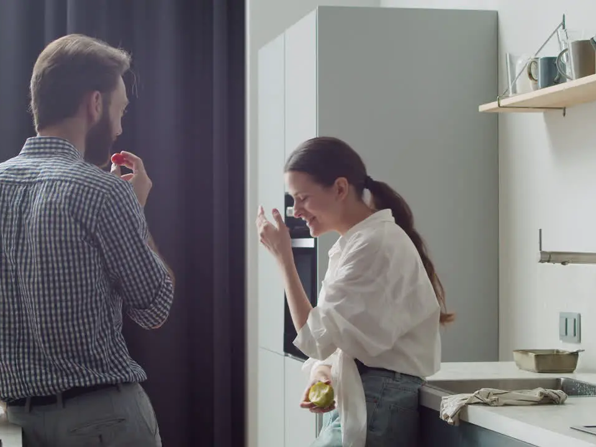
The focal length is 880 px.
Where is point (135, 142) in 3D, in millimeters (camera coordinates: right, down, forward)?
(-790, -395, 4266)

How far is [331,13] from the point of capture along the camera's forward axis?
121 inches

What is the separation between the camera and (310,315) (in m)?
2.04

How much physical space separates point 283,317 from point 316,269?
0.41m

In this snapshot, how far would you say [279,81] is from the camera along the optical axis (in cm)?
356

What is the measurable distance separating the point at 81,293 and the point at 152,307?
0.14 metres

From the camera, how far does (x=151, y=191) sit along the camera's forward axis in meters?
4.23

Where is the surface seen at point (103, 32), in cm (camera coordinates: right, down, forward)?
(-94, -92, 422)

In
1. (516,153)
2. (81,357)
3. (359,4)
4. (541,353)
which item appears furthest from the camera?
(359,4)

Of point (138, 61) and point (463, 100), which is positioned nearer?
point (463, 100)

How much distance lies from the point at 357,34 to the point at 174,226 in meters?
1.60

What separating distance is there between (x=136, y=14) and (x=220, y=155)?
0.80 metres

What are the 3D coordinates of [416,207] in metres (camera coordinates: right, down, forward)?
(0.41, -0.06, 3.10)

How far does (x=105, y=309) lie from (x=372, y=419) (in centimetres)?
73

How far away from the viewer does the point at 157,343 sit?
4.24 meters

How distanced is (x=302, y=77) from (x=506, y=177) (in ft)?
2.68

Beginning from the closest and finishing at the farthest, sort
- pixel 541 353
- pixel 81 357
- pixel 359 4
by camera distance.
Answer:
pixel 81 357, pixel 541 353, pixel 359 4

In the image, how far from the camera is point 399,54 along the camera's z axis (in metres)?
3.11

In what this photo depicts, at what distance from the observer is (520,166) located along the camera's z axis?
2.97m

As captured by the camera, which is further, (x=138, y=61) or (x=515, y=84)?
(x=138, y=61)

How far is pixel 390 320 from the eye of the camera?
6.48 feet

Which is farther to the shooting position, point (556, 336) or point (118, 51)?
point (556, 336)

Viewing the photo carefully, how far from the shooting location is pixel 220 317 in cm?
428
